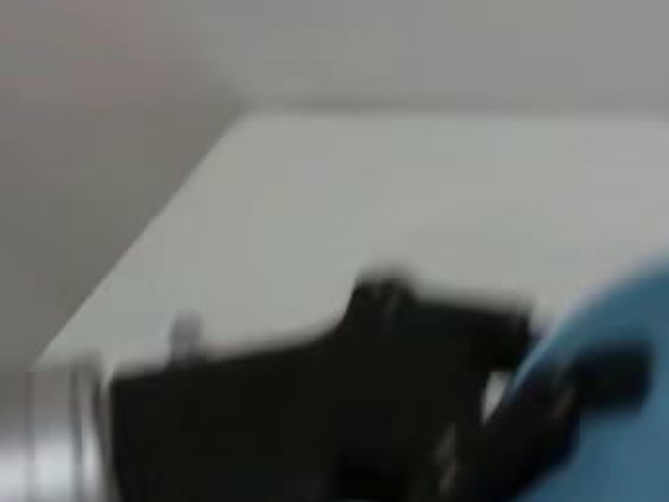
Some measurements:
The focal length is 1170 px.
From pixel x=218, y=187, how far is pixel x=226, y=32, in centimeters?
Approximately 11.8 cm.
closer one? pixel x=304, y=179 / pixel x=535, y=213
Pixel x=535, y=213.
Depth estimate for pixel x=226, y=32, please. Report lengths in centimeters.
Maybe 74.0 cm.
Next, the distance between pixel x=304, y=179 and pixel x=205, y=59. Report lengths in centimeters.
Roughly 11.1 cm.
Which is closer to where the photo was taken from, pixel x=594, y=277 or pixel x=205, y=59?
Pixel x=594, y=277 is nearer.
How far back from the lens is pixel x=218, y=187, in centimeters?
Close to 81.1 cm.
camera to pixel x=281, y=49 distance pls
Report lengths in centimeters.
Somewhere near 72.3 cm.
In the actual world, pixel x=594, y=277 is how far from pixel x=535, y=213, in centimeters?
I get 6.6 cm.
